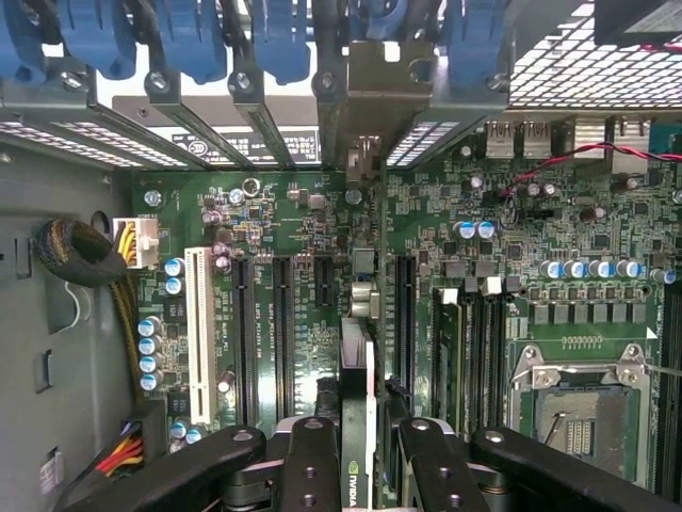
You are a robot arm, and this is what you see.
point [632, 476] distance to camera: 22.7 centimetres.
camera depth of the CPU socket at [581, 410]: 22.3 centimetres.
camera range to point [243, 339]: 21.5 centimetres.
